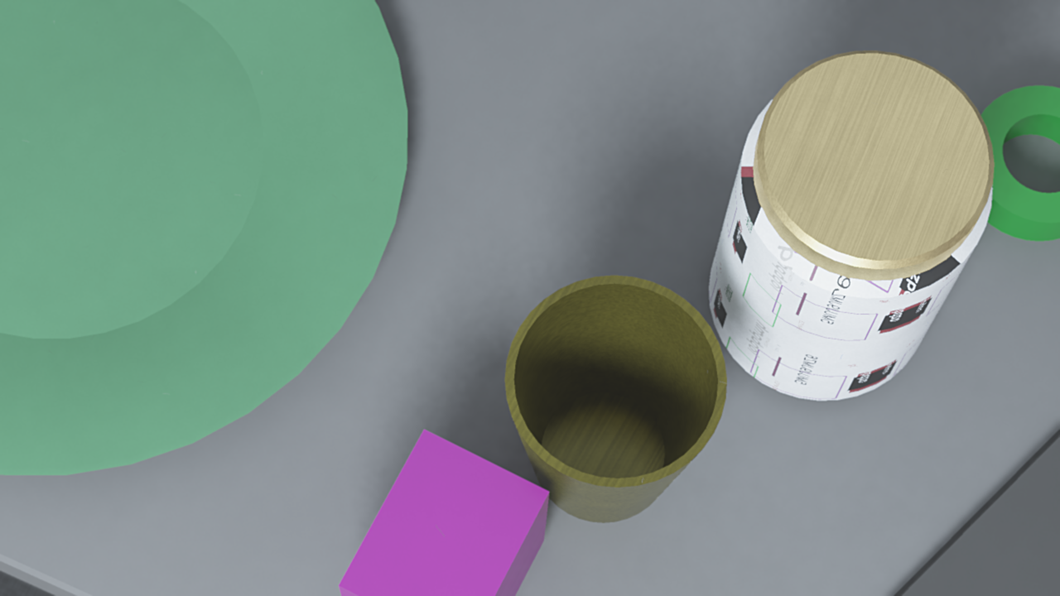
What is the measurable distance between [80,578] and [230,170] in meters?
0.162

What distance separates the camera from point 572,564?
81.2 cm

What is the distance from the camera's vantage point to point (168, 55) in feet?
2.859

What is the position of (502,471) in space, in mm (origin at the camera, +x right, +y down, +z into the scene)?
(-9, 57, 752)

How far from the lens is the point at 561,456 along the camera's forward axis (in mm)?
821

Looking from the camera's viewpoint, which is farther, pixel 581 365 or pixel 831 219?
pixel 581 365

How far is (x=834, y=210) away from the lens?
71.2cm

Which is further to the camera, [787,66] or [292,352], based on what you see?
[787,66]

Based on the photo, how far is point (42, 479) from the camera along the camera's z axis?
81.9 centimetres

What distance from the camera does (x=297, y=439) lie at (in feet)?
2.709

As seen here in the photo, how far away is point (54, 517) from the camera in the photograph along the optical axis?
814mm

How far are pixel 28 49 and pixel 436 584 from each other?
28.1 cm

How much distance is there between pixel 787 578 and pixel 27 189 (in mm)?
315

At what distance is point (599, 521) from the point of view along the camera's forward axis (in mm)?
813

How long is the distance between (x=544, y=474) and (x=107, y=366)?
0.172 m

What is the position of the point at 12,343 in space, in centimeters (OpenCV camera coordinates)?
(-18.9, 1.6, 83.1)

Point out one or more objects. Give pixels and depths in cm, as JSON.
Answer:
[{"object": "cup", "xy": [614, 393], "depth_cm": 82.9}]
